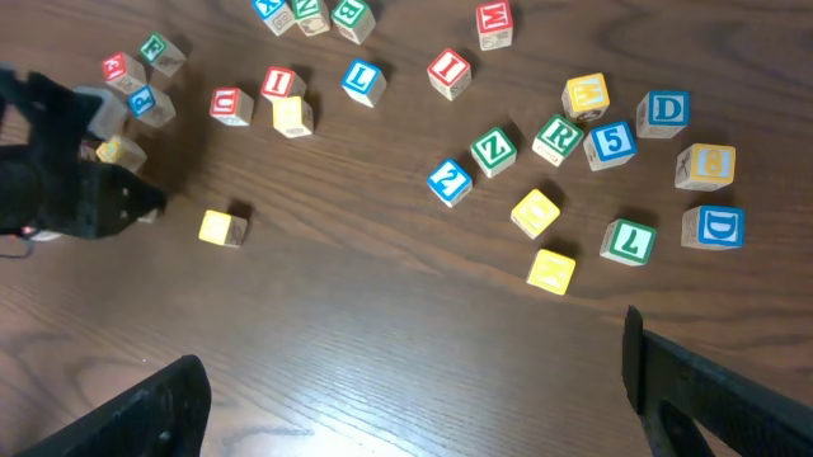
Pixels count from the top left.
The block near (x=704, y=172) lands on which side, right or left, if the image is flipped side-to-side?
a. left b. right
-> a
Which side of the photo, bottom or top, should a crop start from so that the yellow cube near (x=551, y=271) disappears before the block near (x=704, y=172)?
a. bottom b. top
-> a
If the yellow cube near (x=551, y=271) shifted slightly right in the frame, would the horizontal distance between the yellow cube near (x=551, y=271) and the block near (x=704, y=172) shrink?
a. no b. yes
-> b
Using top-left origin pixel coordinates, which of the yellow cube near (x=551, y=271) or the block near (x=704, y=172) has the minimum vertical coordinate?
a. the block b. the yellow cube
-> a
